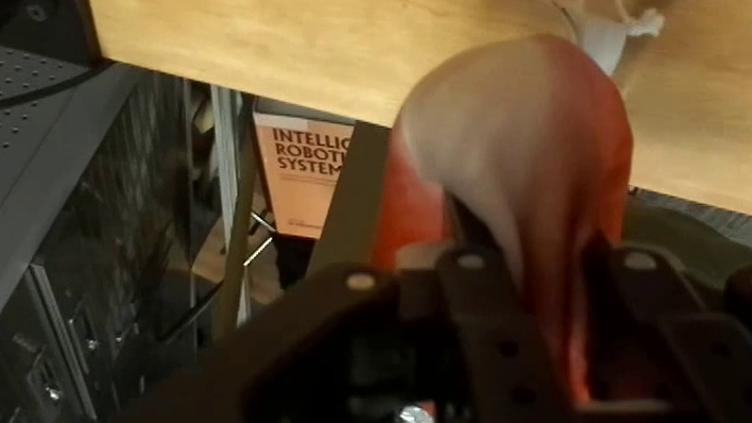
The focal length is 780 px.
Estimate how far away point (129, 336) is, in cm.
156.8
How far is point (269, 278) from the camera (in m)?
1.818
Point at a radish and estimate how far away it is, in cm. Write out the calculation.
Location: (520, 128)
Endpoints: (384, 183), (620, 228)
Size in pixels = sqrt((620 - 384)^2 + (228 - 183)^2) = 240 px
Physical size: about 5.2 cm
Distance = focal length * physical size / size in pixels = 780 * 5.2 / 240 = 16.9 cm
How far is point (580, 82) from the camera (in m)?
0.163
